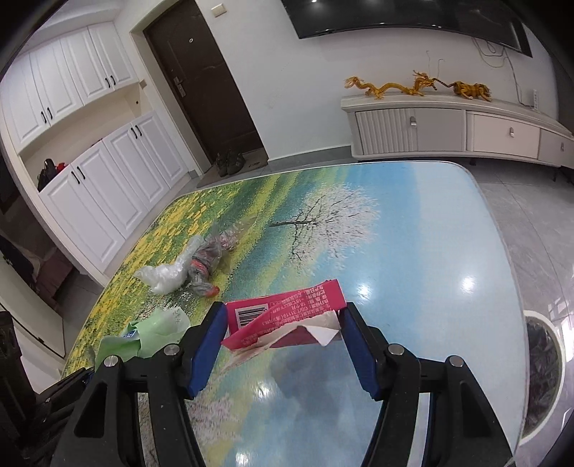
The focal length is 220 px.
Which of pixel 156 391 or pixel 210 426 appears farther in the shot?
pixel 210 426

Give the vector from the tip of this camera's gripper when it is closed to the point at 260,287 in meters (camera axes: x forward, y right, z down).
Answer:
(0.069, -0.022, -0.003)

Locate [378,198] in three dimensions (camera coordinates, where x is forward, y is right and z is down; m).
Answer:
(0.224, 0.105, -0.058)

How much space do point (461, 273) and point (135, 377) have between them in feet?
0.695

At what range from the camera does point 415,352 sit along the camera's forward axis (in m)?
0.112

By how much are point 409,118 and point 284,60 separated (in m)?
0.755

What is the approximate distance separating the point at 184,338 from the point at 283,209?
0.210 meters

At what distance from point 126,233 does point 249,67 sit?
1.557 m

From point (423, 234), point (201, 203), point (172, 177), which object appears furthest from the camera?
point (172, 177)

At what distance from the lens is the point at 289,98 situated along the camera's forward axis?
1096 mm

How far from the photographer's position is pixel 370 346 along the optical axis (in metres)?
0.076

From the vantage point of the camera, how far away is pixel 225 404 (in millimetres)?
130

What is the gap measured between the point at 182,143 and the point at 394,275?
2363 millimetres

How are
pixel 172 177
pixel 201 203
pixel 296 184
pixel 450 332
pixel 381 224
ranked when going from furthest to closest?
pixel 172 177
pixel 201 203
pixel 296 184
pixel 381 224
pixel 450 332

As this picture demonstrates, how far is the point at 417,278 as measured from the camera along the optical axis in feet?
0.484

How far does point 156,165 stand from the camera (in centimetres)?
176.5

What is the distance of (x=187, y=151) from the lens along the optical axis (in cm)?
197.9

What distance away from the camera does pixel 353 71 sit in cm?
86.2

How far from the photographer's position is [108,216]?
1.334m

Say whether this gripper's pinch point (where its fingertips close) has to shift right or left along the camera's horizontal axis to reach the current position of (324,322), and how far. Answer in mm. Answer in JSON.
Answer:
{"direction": "right", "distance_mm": 19}

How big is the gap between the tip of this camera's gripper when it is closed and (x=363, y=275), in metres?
0.076

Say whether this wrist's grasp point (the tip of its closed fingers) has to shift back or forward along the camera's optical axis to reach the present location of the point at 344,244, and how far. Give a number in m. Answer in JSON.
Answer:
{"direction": "forward", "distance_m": 0.069}

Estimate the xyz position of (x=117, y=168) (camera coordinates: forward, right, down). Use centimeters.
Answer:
(136.7, -138.5, -68.4)

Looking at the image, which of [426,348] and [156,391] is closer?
[156,391]

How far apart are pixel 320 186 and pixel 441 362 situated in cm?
25.1

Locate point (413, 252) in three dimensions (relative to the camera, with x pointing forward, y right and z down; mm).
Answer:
(163, 110, 2)

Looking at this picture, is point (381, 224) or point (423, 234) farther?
point (381, 224)
